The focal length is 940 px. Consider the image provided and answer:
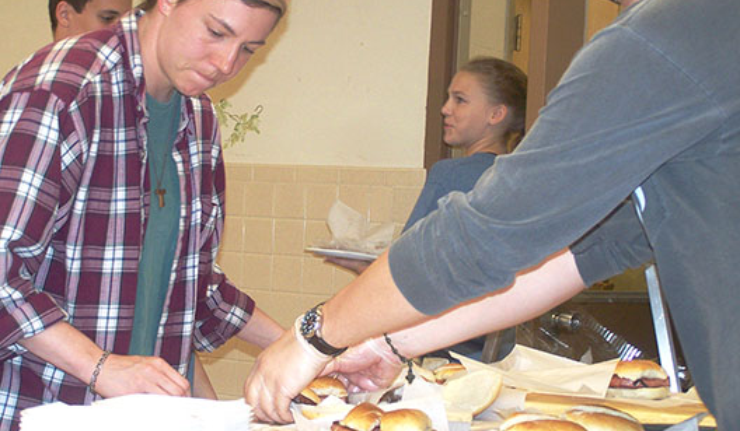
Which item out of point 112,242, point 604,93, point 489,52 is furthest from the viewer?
point 489,52

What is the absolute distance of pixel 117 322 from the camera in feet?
5.46

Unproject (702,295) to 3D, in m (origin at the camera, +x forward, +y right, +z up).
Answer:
(1.06, 0.37, -0.09)

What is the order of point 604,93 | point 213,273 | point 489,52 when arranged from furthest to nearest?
1. point 489,52
2. point 213,273
3. point 604,93

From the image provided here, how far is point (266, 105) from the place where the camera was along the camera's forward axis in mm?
4343

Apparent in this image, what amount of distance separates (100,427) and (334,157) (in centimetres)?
318

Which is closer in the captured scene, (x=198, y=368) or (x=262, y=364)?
(x=262, y=364)

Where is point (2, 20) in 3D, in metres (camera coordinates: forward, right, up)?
(4.81, -1.89, 1.01)

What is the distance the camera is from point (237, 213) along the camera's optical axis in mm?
4400

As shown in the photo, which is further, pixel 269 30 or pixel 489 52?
pixel 489 52

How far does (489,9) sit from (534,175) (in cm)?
306

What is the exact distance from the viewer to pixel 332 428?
4.89 feet

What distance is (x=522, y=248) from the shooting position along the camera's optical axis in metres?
1.08

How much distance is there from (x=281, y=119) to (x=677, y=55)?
3.41 meters

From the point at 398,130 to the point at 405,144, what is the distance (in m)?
0.07

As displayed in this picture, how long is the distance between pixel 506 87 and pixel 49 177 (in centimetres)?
223

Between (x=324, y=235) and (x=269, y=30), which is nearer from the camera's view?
(x=269, y=30)

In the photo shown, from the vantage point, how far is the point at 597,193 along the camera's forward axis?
105cm

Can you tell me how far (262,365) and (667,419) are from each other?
77 cm

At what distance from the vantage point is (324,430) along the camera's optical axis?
4.86 ft

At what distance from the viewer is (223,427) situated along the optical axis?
1.10 meters

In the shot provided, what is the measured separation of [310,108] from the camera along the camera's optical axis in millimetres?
4245

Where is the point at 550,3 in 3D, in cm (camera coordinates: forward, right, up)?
(318, 61, 71)
